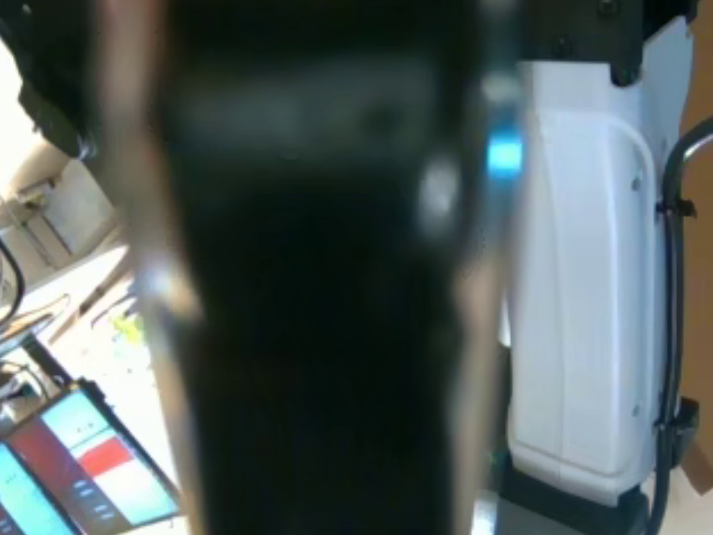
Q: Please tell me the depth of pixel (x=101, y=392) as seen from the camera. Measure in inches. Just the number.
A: 55.7
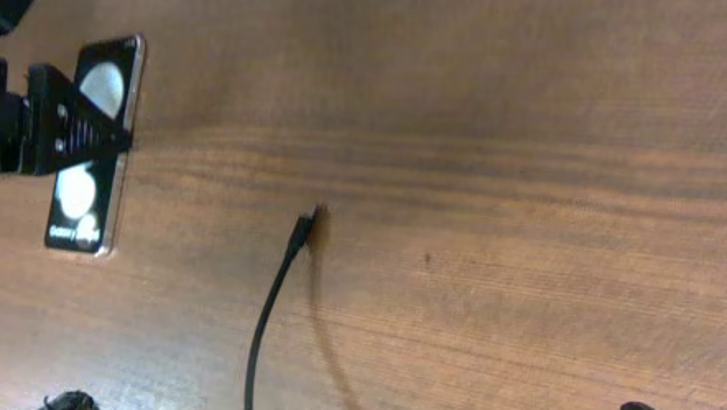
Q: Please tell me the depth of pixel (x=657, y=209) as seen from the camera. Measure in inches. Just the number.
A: 9.0
